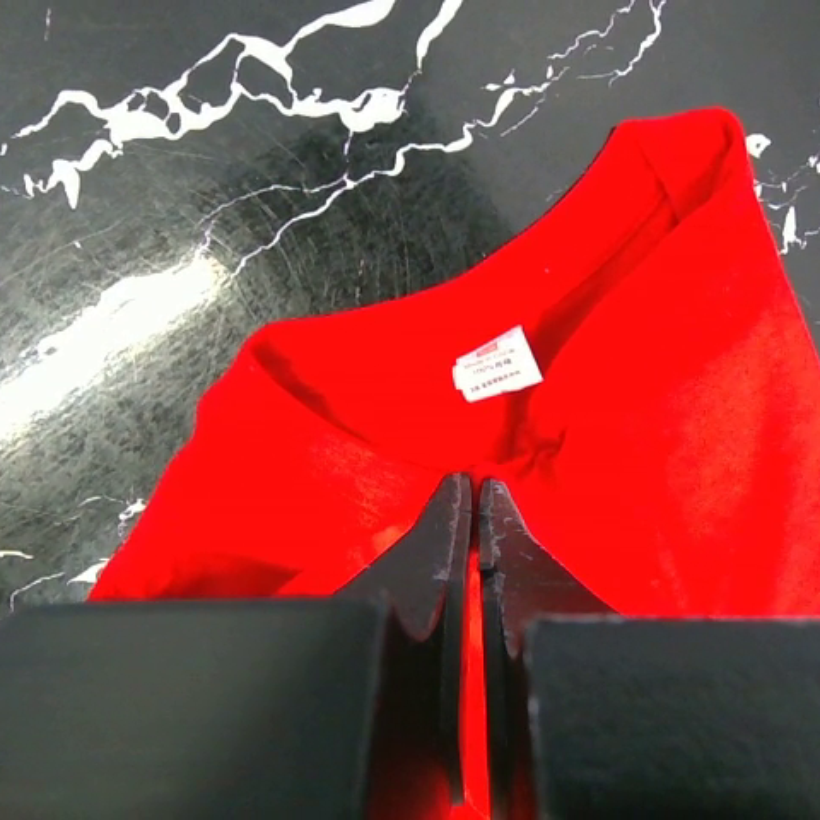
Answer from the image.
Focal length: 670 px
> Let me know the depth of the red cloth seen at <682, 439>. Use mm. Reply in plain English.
Seen from the camera, the red cloth seen at <682, 439> lies at a depth of 243 mm.
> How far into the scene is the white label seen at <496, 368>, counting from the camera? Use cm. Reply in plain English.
The white label seen at <496, 368> is at a depth of 21.4 cm.
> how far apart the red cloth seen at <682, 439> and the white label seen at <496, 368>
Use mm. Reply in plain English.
The actual distance between the red cloth seen at <682, 439> and the white label seen at <496, 368> is close to 78 mm.
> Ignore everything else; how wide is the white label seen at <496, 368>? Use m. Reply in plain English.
From the image, the width of the white label seen at <496, 368> is estimated at 0.016 m.
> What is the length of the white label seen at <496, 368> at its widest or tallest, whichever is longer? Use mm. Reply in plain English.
In the real world, the longest dimension of the white label seen at <496, 368> is about 27 mm.
